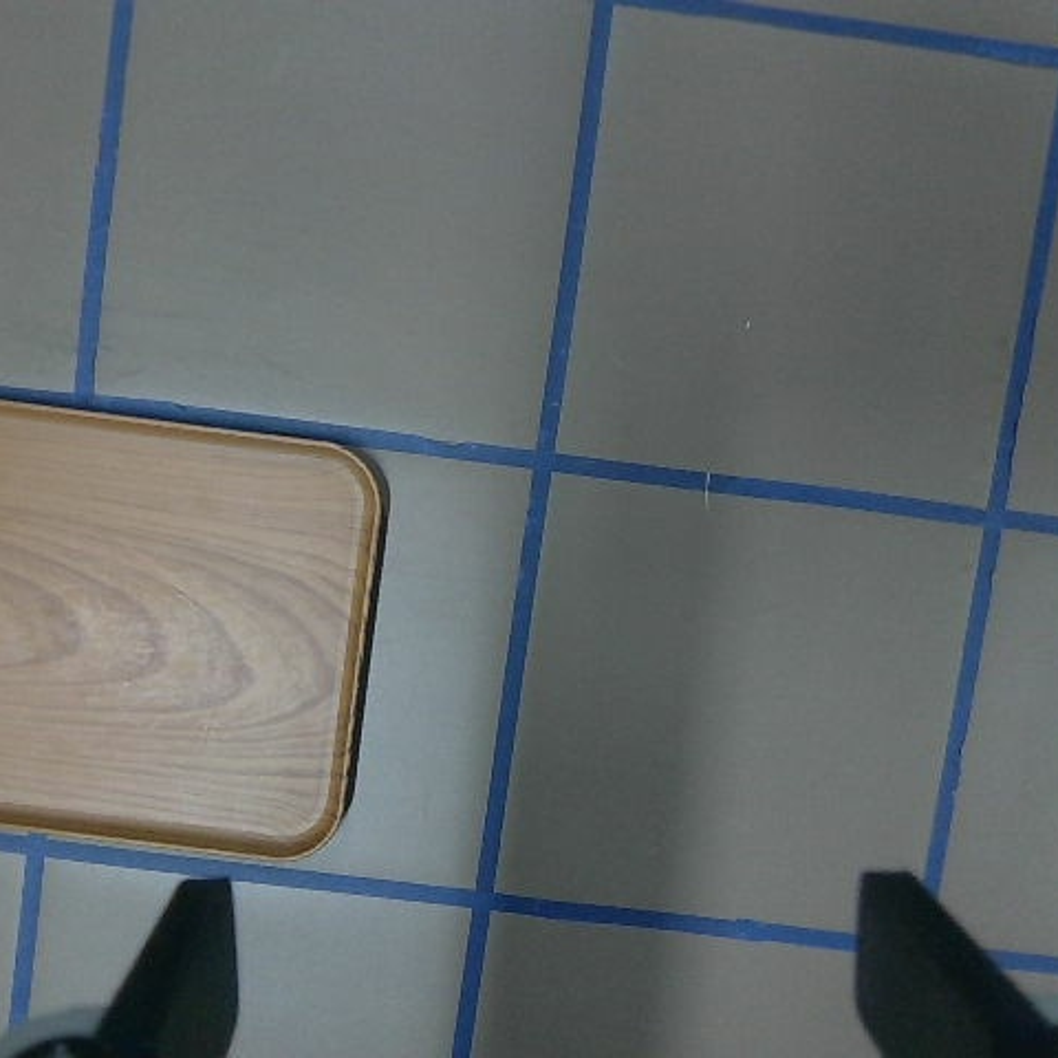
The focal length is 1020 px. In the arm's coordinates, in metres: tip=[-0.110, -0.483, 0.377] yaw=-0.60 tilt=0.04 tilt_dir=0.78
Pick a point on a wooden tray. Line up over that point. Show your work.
Wooden tray: at (80, 622)
Going straight down, the gripper lands at: (478, 595)
Gap right in the image: about -0.210 m
Gap up in the image: about -0.013 m
Image right, in the arm's axes = (cos(yaw), sin(yaw)) = (cos(-0.60), sin(-0.60)) = (0.825, -0.565)
Image up, in the arm's axes = (-sin(yaw), cos(yaw)) = (0.565, 0.825)
Move = gap right * image right + gap up * image up = -0.210 * (0.825, -0.565) + (-0.013) * (0.565, 0.825) = (-0.181, 0.108) m
New position = tip + move = (-0.110, -0.483) + (-0.181, 0.108) = (-0.291, -0.375) m
Distance to move = sqrt((-0.181)^2 + 0.108^2) = 0.211 m
Lined up before moving (within 0.02 m)? 0.211 >= 0.02, so no
